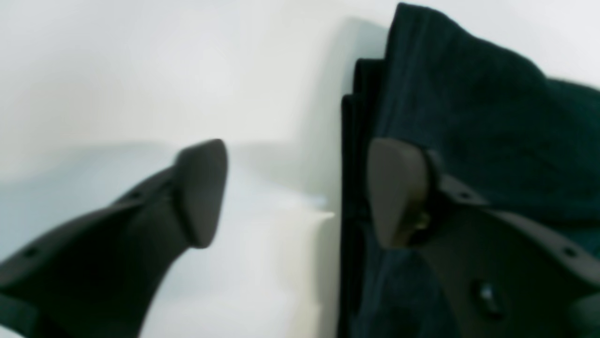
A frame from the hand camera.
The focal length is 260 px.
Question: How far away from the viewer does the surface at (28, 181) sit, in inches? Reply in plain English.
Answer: The surface at (28, 181) sits 6.1 in from the camera.

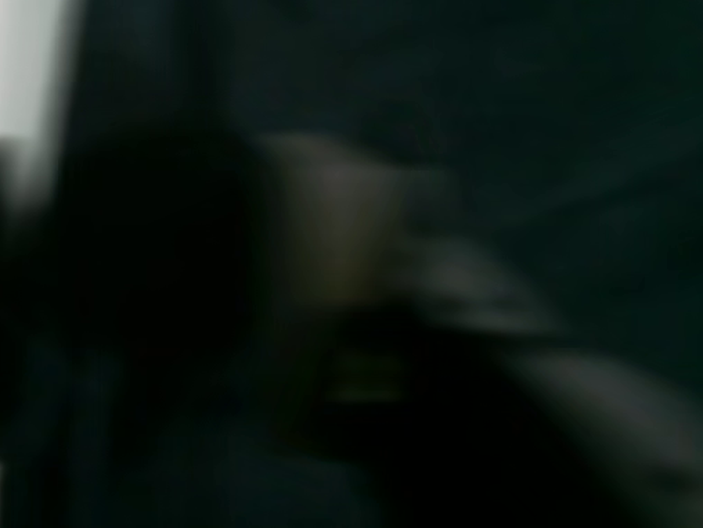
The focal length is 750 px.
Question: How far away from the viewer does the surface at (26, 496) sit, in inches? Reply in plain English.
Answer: The surface at (26, 496) sits 4.2 in from the camera.

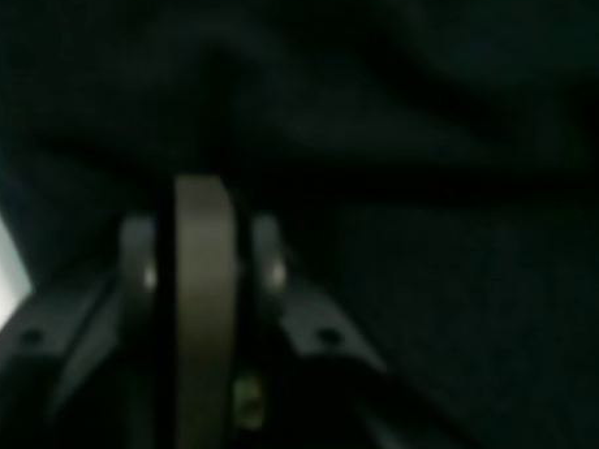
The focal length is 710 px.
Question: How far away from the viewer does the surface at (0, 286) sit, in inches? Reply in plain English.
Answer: The surface at (0, 286) sits 4.5 in from the camera.

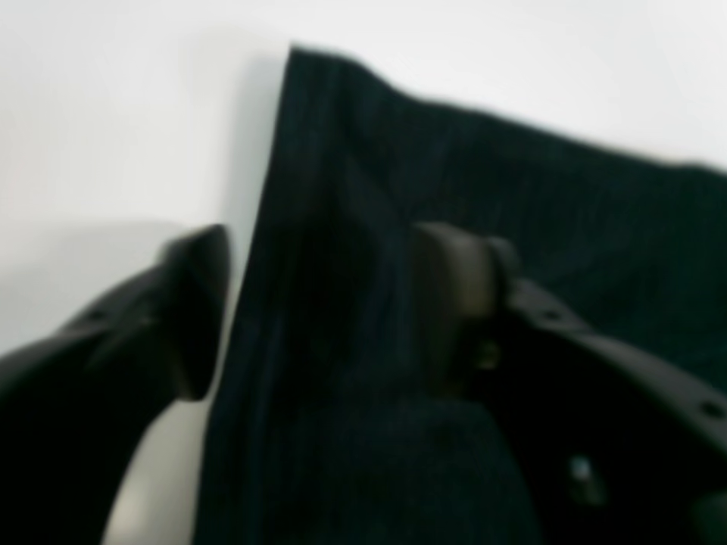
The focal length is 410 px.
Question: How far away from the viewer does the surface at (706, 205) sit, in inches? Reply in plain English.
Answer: The surface at (706, 205) sits 6.6 in from the camera.

